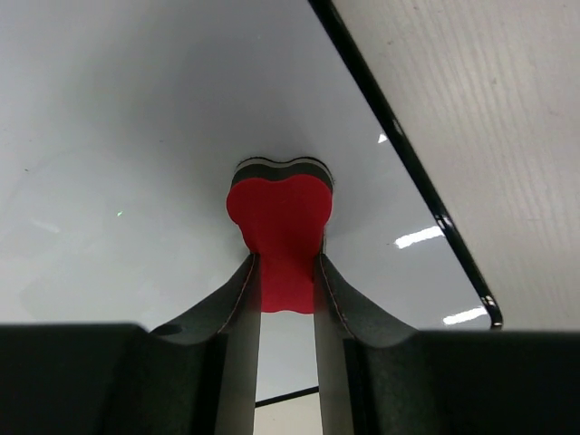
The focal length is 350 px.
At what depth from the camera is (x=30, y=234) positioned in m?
0.18

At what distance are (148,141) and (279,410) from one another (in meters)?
0.22

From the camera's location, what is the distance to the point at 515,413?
3.0cm

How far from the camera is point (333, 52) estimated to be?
11.5 centimetres

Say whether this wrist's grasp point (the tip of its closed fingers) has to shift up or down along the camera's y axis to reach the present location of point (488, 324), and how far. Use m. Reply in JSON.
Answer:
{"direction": "down", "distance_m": 0.036}

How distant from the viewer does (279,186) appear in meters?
0.13

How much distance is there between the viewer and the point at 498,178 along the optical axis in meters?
0.14

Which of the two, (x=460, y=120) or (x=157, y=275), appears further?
(x=157, y=275)

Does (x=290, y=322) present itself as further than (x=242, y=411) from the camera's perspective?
Yes

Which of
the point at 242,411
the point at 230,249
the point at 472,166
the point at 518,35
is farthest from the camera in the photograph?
the point at 230,249

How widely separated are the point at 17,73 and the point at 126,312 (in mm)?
135

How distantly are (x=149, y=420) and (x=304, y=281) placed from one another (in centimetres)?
11.4

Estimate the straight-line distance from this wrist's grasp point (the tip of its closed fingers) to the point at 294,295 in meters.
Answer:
0.02

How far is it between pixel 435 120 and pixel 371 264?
7.1 centimetres

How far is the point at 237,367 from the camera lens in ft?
0.26

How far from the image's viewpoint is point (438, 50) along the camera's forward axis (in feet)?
0.37

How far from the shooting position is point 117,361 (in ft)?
0.11

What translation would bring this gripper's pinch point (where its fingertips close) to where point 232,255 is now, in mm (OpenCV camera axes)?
(-27, -2, 24)

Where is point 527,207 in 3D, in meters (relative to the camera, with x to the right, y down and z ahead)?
(0.096, -0.006, 0.142)

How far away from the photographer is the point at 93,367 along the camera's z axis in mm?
32

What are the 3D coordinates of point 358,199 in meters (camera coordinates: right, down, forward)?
(0.028, -0.009, 0.147)

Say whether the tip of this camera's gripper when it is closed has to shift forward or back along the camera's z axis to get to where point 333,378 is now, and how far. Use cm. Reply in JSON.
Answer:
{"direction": "back", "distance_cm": 7.1}

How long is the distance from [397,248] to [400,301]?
0.04 metres

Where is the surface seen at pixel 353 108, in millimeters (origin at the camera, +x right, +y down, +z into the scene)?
(22, -40, 125)

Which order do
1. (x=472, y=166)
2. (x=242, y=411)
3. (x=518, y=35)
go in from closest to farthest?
(x=242, y=411)
(x=518, y=35)
(x=472, y=166)

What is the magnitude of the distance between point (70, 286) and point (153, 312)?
4.9cm

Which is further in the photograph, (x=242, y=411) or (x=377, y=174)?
(x=377, y=174)
